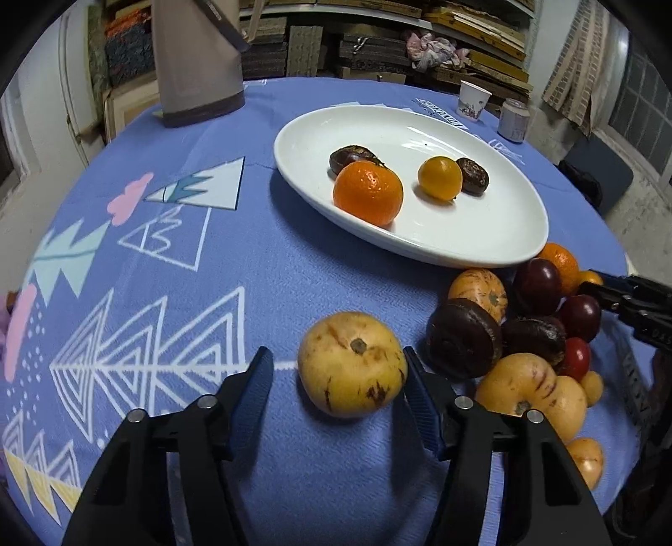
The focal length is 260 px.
- Quick one: the surface at [142, 137] or the surface at [396, 439], which is farther out from the camera? Answer in a sentence.
- The surface at [142, 137] sits farther back.
- The surface at [160, 449] or the surface at [131, 158]: which one is farther away from the camera? Tell me briefly.
- Probably the surface at [131, 158].
- is the camera less than 5 in away from the surface at [156, 197]
(Y/N)
- N
